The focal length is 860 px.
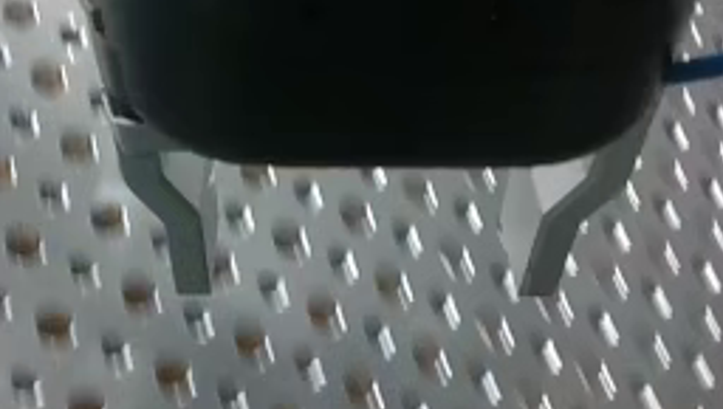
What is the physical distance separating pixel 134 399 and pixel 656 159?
6.64 inches

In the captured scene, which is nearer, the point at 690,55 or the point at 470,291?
the point at 470,291

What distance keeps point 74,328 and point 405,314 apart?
0.080 m

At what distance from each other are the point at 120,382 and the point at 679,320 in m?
0.150

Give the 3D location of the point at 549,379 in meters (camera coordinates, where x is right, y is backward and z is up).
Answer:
(0.047, -0.220, -0.044)

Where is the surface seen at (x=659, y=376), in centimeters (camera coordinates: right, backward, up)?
(7.8, -23.1, -4.5)

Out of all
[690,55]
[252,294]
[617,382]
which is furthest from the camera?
[690,55]

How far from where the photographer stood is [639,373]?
0.229m

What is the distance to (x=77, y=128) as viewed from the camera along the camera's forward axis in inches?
8.28

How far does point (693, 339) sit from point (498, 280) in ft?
0.188

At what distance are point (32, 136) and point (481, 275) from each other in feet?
0.391

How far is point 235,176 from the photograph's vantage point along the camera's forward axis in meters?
0.218

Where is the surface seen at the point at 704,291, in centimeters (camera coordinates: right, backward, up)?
(9.6, -24.8, -2.5)

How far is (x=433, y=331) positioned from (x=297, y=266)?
3.8 cm

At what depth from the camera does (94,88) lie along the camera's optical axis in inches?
8.52

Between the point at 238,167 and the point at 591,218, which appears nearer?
the point at 238,167

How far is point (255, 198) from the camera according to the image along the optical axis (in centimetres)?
21.7

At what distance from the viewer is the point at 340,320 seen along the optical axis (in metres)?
0.210

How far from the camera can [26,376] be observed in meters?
0.181

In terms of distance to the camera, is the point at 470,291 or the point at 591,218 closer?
the point at 470,291

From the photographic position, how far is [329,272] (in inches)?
8.45

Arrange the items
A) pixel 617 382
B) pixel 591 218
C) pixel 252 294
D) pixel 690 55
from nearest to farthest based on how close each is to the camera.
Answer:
pixel 252 294 → pixel 617 382 → pixel 591 218 → pixel 690 55

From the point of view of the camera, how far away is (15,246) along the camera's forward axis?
19.3 centimetres
